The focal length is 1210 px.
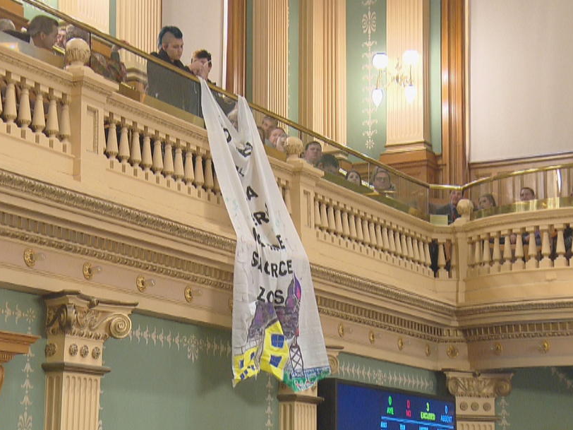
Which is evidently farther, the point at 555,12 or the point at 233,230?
the point at 555,12

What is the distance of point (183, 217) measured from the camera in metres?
7.73

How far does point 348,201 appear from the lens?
9810 millimetres

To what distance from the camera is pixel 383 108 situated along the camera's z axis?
49.1 feet

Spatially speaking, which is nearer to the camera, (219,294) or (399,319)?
(219,294)

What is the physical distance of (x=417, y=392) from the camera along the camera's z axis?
10040 mm

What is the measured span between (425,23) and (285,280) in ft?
24.5

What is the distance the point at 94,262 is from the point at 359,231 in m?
3.31

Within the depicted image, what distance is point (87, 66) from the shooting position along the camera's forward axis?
720 centimetres

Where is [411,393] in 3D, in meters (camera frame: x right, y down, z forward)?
(1.03, 1.47, 9.96)

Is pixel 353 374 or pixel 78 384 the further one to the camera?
pixel 353 374

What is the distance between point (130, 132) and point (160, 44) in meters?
1.15

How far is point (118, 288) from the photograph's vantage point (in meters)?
7.25

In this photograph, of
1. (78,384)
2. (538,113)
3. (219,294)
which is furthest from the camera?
(538,113)

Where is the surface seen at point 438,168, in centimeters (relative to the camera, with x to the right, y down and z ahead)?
(185, -57, 1473)

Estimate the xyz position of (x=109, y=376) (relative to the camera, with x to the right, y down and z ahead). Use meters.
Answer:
(-1.06, 0.96, 7.23)

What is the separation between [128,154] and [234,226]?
0.93 meters

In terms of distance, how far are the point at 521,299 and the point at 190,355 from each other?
3.66 metres

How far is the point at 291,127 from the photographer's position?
9.31 metres

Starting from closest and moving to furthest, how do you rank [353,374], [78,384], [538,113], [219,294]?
1. [78,384]
2. [219,294]
3. [353,374]
4. [538,113]

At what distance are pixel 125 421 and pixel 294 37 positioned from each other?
8.74 meters

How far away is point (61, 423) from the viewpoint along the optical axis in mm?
6664

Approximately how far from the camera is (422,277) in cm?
1084
